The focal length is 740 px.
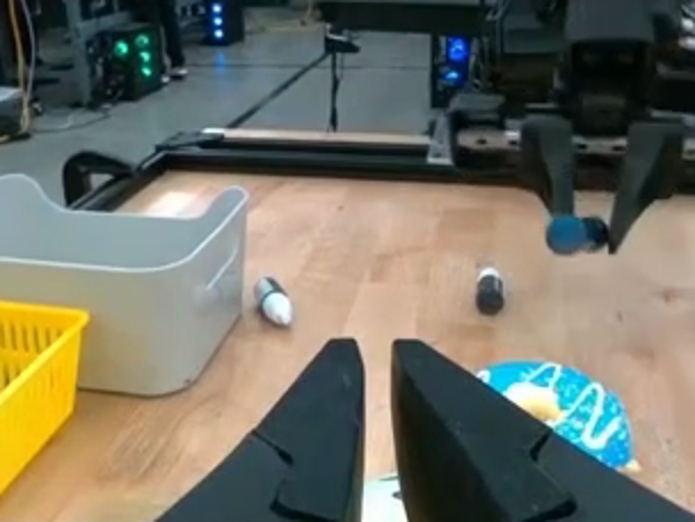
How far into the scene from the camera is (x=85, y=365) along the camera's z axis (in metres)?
0.397

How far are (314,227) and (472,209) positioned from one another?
0.146 m

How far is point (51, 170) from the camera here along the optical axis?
10.463 ft

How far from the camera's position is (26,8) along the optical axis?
3793 millimetres

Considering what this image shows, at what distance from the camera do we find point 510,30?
0.653 m

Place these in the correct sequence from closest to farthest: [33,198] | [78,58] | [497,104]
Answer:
1. [497,104]
2. [33,198]
3. [78,58]

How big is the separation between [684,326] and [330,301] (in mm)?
228

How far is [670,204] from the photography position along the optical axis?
26.74 inches

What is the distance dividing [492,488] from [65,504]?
31.4 cm

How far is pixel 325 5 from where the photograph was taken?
1234 mm

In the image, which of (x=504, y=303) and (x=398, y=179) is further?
(x=398, y=179)

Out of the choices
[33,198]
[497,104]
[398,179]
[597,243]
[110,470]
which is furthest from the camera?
[398,179]

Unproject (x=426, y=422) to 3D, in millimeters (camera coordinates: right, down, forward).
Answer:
(9, 18, 86)

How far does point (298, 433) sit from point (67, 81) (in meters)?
4.659

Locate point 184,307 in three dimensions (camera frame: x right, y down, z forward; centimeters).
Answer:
(-8.7, 2.5, 39.0)

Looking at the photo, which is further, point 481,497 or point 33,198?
point 33,198

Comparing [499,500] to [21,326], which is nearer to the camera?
[499,500]

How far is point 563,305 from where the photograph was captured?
19.94 inches

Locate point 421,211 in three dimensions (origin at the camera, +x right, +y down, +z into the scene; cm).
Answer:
(6.5, -4.4, 66.7)

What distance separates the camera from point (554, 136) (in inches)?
17.04

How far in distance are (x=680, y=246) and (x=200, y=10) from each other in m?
4.585

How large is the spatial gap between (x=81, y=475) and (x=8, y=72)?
4.234 metres

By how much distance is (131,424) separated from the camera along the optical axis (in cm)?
38.5
